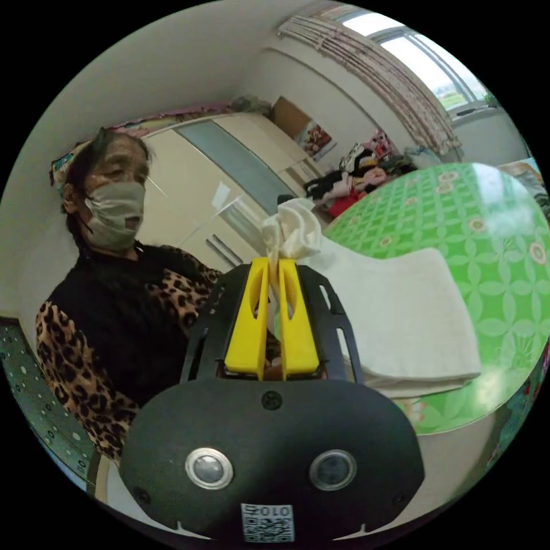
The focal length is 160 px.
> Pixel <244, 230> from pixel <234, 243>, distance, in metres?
0.133 metres
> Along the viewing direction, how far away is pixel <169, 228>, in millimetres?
823 millimetres
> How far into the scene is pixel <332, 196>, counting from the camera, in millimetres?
1273 millimetres
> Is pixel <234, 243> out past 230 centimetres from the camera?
no
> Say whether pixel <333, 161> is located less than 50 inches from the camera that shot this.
no
